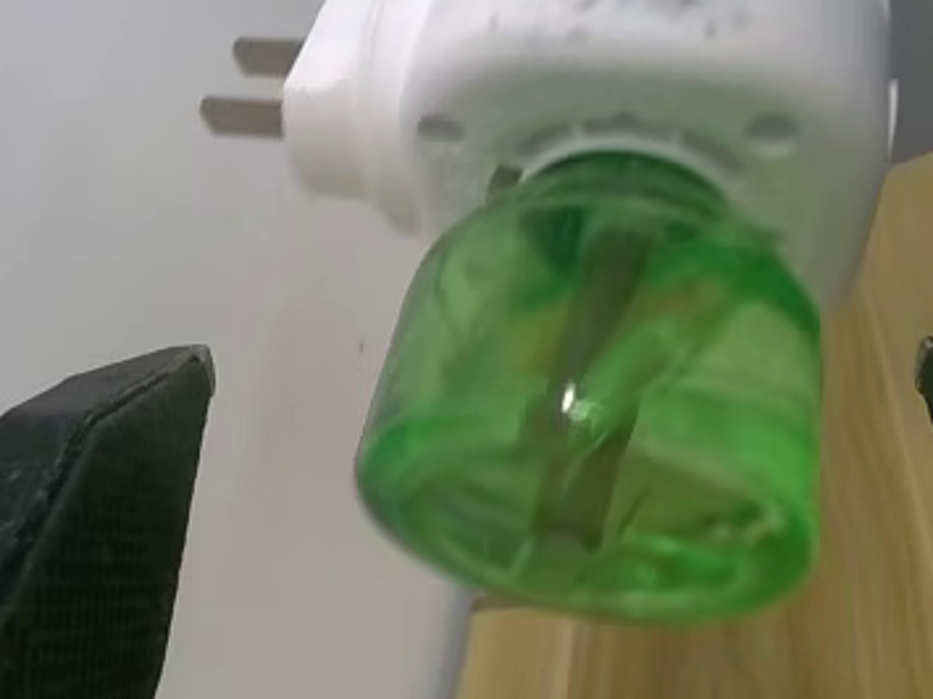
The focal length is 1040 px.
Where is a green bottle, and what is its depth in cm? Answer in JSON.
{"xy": [592, 434], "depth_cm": 8.4}
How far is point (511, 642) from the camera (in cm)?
46.7
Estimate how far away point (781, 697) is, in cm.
36.3
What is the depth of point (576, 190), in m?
0.094
